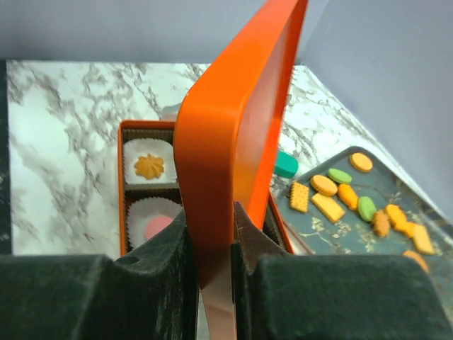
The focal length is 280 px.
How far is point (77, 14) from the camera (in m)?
0.51
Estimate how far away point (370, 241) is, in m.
0.46
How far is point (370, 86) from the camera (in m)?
0.67
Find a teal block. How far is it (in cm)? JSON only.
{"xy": [285, 164], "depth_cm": 49.0}
